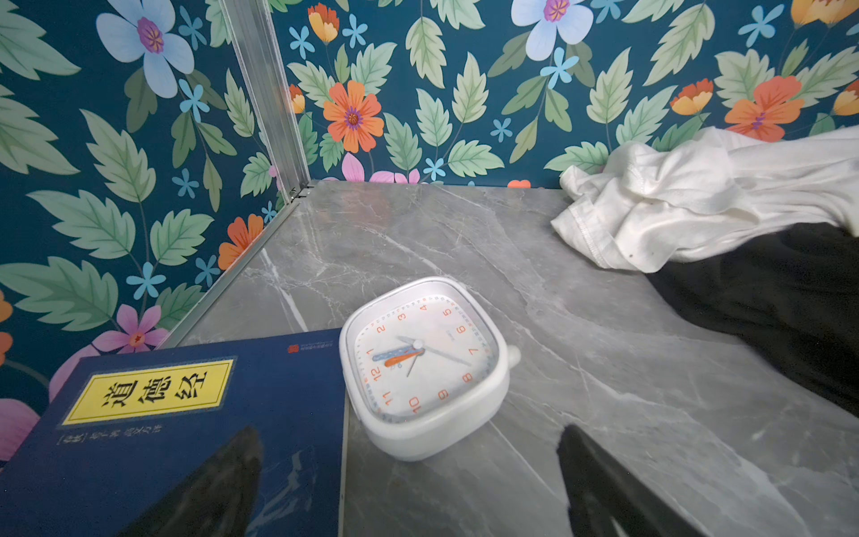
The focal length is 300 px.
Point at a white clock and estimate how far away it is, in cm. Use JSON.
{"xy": [427, 359], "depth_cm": 17.7}
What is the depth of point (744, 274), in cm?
20.5
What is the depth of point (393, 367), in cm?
17.6
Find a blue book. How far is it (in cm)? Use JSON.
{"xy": [189, 441], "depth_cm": 17.0}
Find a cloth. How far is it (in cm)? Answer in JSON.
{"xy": [678, 206], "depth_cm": 25.8}
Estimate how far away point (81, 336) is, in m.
0.241
